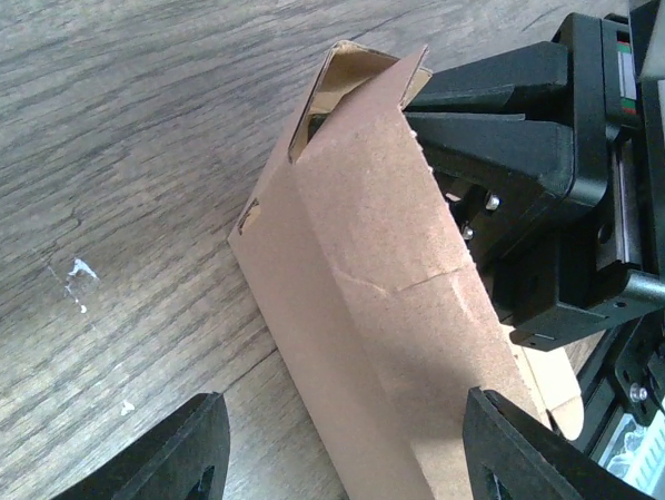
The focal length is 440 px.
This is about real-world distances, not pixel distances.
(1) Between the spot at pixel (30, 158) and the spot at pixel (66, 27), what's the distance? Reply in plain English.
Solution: Straight-line distance, the spot at pixel (30, 158) to the spot at pixel (66, 27): 6.4 cm.
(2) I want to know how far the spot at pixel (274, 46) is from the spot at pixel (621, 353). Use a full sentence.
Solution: The straight-line distance between the spot at pixel (274, 46) and the spot at pixel (621, 353) is 35.3 cm.
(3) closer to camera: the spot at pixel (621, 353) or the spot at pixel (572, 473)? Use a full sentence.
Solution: Comparing the spot at pixel (621, 353) with the spot at pixel (572, 473), the nearer to the camera is the spot at pixel (572, 473).
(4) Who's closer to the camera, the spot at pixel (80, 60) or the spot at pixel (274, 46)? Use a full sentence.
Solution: Between the spot at pixel (80, 60) and the spot at pixel (274, 46), the one more in the foreground is the spot at pixel (80, 60).
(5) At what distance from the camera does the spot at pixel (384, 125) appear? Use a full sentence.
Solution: The spot at pixel (384, 125) appears at a camera distance of 9.4 cm.
